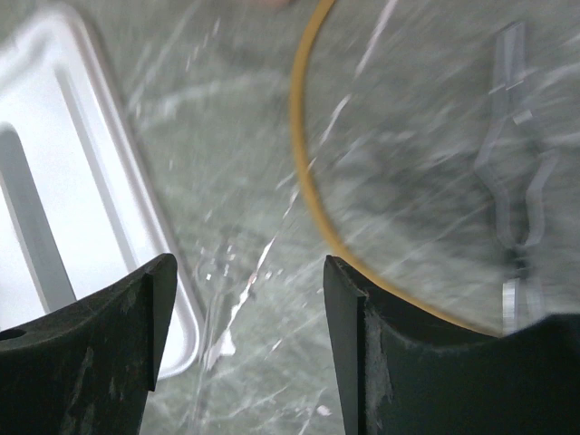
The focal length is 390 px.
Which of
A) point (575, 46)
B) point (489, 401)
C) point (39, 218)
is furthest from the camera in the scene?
point (39, 218)

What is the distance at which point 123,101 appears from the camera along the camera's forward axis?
286 millimetres

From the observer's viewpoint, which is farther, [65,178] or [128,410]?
[65,178]

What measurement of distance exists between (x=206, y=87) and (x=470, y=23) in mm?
162

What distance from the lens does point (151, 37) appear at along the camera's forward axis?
0.273 meters

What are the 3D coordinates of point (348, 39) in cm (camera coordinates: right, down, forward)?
(3.4, -10.5, 23.2)

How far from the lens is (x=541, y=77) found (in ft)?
0.675

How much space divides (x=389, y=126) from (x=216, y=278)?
0.153 m

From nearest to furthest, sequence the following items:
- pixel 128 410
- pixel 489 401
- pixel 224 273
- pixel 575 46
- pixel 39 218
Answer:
pixel 489 401 → pixel 128 410 → pixel 575 46 → pixel 224 273 → pixel 39 218

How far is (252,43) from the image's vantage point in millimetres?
250

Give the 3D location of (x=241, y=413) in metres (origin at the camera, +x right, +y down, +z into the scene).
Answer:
(-0.035, 0.142, 0.282)

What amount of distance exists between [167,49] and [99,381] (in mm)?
250

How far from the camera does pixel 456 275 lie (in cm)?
22.8

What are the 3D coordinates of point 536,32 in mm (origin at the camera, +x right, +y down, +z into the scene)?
(124, -93, 204)

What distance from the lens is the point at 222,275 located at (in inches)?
10.81

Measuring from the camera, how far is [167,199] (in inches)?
11.12

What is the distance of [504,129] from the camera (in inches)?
8.38

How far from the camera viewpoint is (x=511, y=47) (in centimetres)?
20.8

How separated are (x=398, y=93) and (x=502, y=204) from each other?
8.3 centimetres

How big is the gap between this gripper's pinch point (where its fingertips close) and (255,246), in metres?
0.116

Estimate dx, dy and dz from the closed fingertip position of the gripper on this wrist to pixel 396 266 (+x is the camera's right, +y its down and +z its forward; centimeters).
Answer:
(7.8, 1.1, 8.9)

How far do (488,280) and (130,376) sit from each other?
0.196m

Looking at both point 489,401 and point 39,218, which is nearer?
point 489,401

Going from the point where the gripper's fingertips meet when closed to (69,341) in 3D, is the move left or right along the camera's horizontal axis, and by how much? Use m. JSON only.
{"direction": "left", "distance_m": 0.024}

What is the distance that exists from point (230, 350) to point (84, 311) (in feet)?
0.676

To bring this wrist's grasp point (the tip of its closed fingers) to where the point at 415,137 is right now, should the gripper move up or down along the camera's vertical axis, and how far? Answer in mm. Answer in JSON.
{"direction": "up", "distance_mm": 63}

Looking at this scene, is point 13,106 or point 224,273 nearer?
point 224,273
